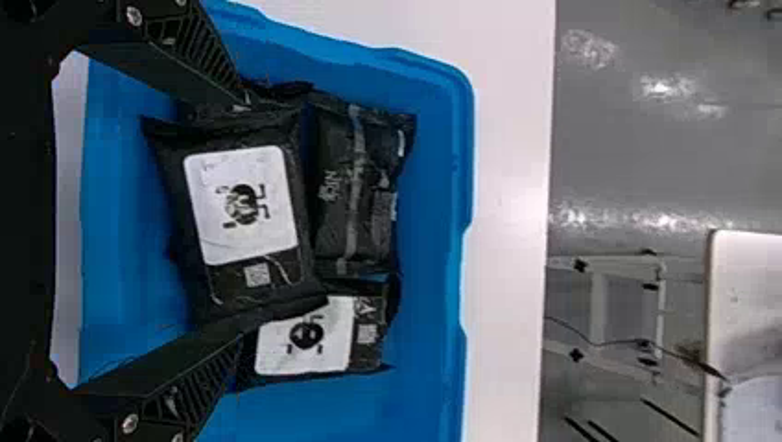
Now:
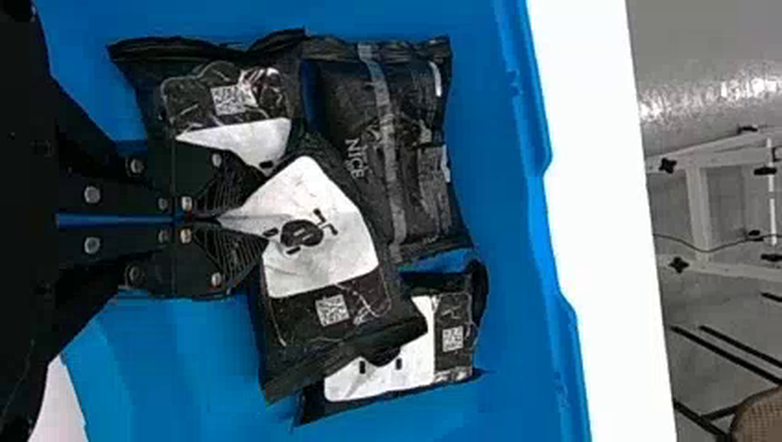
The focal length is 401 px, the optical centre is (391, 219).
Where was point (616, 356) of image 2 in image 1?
[498, 400]
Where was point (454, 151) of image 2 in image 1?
[403, 201]
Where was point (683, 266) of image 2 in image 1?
[579, 356]
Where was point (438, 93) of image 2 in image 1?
[400, 153]
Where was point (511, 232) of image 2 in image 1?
[432, 270]
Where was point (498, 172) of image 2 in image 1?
[432, 223]
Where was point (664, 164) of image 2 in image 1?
[578, 264]
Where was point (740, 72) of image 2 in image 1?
[650, 205]
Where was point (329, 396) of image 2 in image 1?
[258, 369]
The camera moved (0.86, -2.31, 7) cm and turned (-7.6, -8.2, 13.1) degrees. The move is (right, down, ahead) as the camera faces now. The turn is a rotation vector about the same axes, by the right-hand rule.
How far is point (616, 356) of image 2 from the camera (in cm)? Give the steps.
Match in image 1: (498, 400)
Lens distortion: small
Without the rotation = (498, 400) rotated by (7.6, 8.2, -13.1) degrees = (589, 313)
Parallax in y = 313 - 356 = -43 px
Pixels from centre = 313 - 219 = 94 px
Depth = (focal length × move down - pixels from centre × move ahead) / parallax = (401 × (-2.31) - 94 × 7) / (-43) = (-926.31 - 658) / (-43) = -1584.31 / (-43) = 36.8 cm
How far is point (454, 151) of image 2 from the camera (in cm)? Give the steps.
Match in image 1: (403, 201)
Lens distortion: small
Without the rotation = (403, 201) rotated by (7.6, 8.2, -13.1) degrees = (451, 138)
Parallax in y = 138 - 151 = -13 px
Pixels from centre = 138 - 219 = -81 px
Depth = (focal length × move down - pixels from centre × move ahead) / parallax = (401 × (-2.31) - (-81) × 7) / (-13) = (-926.31 - (-567)) / (-13) = -359.31 / (-13) = 27.6 cm
